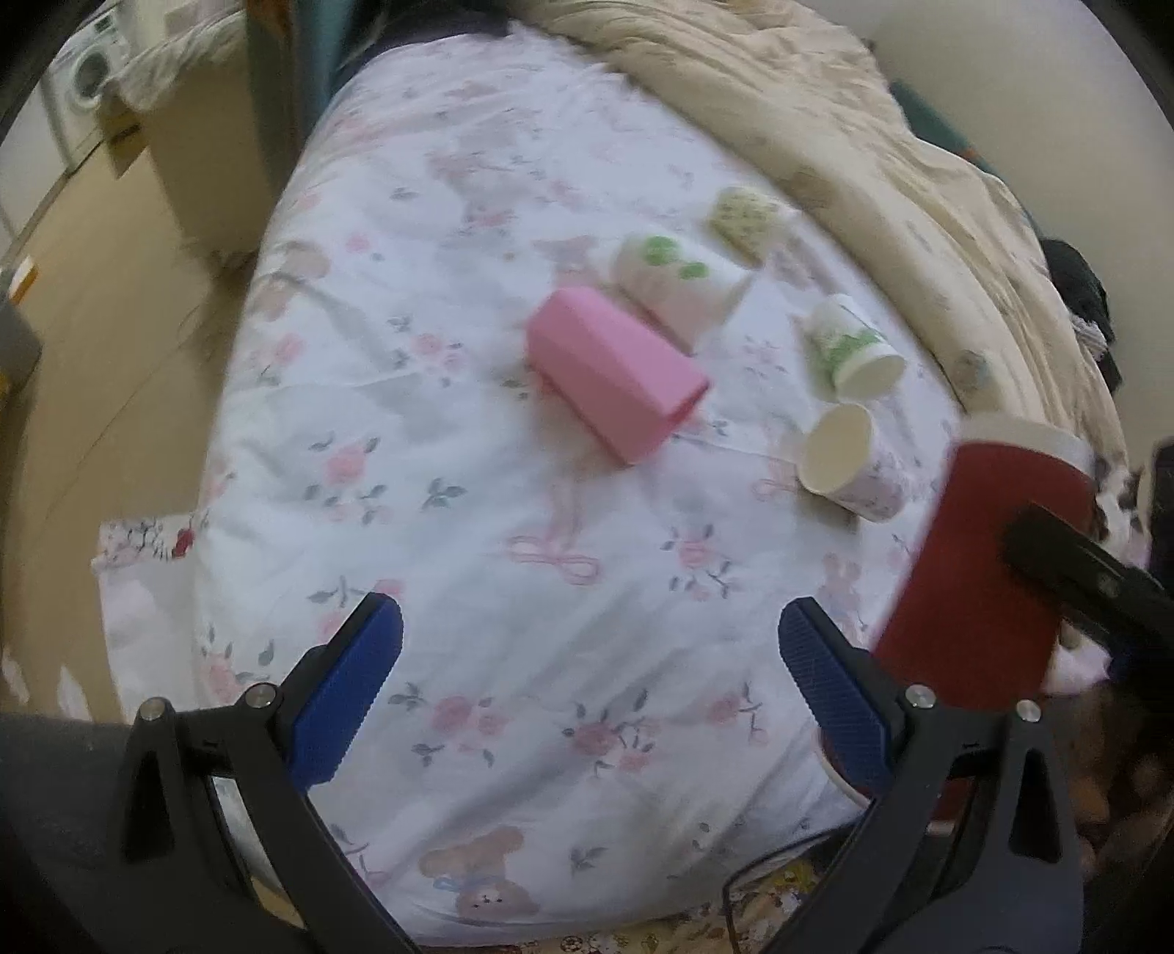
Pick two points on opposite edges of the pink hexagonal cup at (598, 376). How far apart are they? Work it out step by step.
Real span ≈ 5.8 cm
Edge pixels: (571, 404), (647, 328)
Span in pixels = √((647 - 571)² + (404 - 328)²) = 107 px
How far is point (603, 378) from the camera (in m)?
0.22
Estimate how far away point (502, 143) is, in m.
0.33
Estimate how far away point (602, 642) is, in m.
0.22
